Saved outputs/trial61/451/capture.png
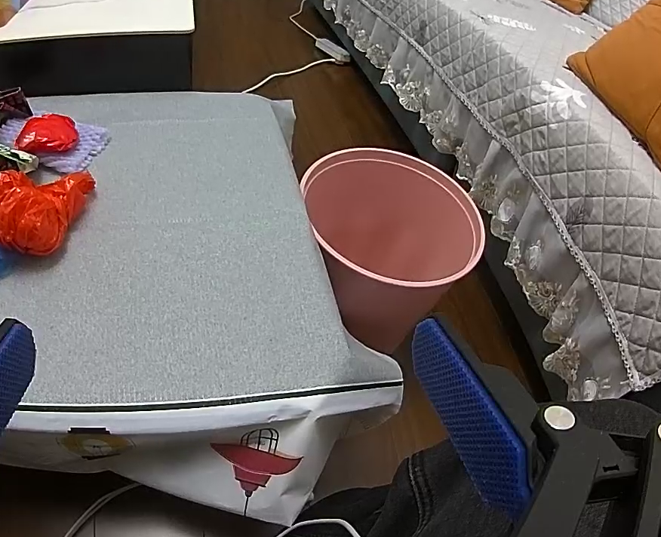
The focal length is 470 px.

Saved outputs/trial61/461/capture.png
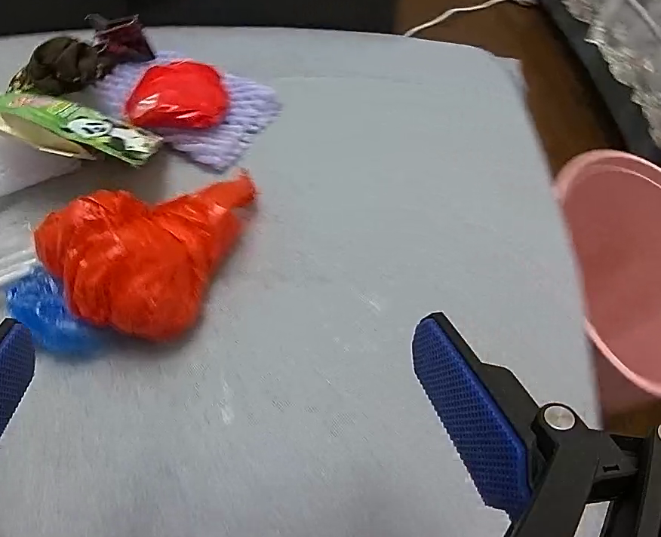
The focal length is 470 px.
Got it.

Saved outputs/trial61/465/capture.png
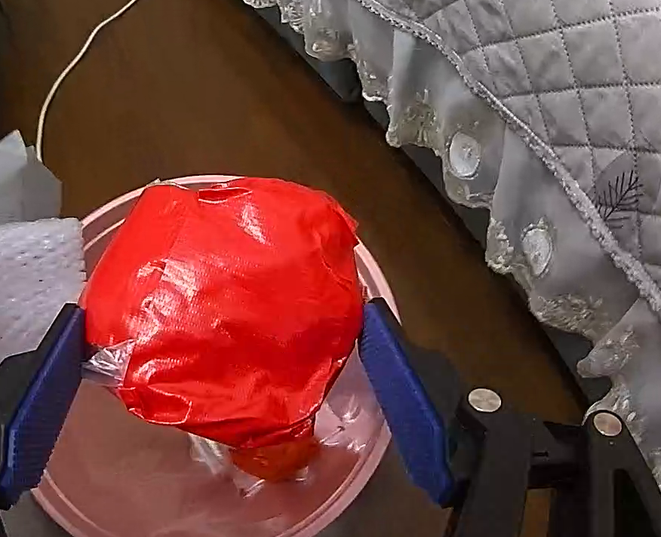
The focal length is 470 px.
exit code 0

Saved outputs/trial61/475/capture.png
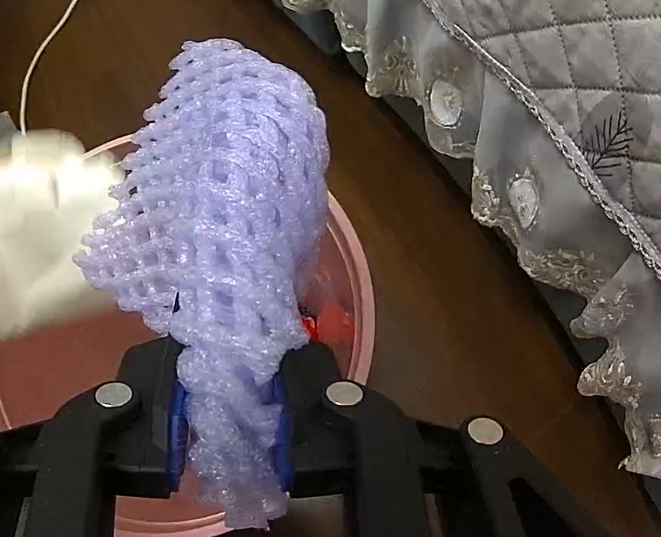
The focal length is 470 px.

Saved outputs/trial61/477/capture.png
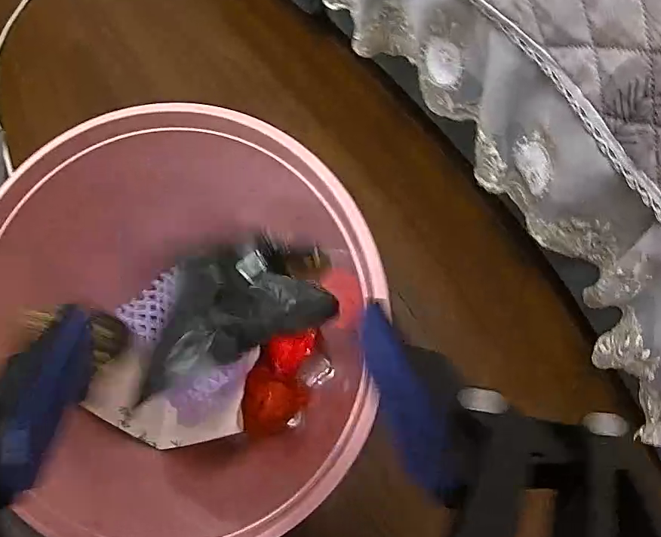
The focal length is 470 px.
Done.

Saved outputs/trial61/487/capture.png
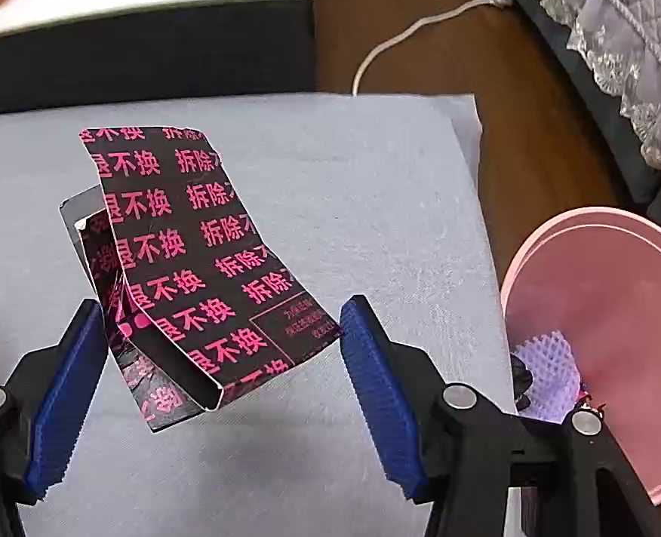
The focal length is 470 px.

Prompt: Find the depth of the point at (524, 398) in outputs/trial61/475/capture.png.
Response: 46.2 cm.

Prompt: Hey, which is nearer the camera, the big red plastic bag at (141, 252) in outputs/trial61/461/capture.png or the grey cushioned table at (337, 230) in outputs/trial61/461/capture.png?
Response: The big red plastic bag.

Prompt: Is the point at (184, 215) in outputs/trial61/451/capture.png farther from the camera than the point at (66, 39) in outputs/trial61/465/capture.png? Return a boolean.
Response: False

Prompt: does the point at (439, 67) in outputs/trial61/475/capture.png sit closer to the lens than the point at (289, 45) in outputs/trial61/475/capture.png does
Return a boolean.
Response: True

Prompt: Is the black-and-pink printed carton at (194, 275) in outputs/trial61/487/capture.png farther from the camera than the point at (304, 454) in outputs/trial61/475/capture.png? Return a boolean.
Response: True

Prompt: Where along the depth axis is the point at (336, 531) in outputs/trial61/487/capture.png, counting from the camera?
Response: 21.2 cm.

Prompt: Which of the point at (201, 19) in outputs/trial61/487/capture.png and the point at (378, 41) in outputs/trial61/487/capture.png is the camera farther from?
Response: The point at (378, 41) in outputs/trial61/487/capture.png.

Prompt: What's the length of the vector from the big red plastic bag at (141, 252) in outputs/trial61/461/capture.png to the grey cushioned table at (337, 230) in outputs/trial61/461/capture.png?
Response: 12.9 cm.

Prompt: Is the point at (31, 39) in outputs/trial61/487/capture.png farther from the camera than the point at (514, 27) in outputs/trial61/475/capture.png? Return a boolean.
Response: True

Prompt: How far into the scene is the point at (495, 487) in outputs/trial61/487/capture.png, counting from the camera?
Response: 6.2 cm.

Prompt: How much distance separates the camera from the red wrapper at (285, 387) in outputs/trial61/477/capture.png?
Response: 38.1 cm.

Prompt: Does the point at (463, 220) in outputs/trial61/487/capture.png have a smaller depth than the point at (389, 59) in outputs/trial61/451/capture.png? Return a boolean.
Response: True

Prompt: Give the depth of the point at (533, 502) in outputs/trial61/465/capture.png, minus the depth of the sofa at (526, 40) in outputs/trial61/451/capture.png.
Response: -30.6 cm.

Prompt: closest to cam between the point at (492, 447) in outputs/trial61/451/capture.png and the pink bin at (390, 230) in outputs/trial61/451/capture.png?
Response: The point at (492, 447) in outputs/trial61/451/capture.png.

